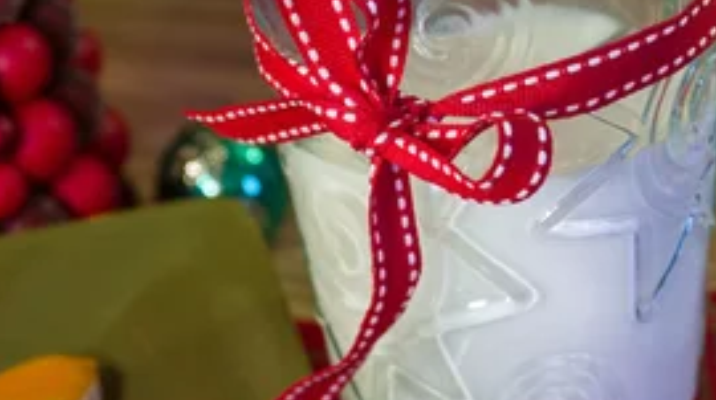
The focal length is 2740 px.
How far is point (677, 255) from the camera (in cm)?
54.5
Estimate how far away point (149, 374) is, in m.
0.63
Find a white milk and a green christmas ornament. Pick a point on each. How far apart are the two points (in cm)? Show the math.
White milk: at (529, 303), depth: about 54.2 cm
Green christmas ornament: at (224, 176), depth: about 71.3 cm
Gap across the image: about 6.3 cm
Depth gap = 71.3 - 54.2 = 17.1 cm
Distance = sqrt(gap across the image^2 + depth gap^2) = sqrt(6.3^2 + 17.1^2) = 18.2 cm
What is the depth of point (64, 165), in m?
0.68
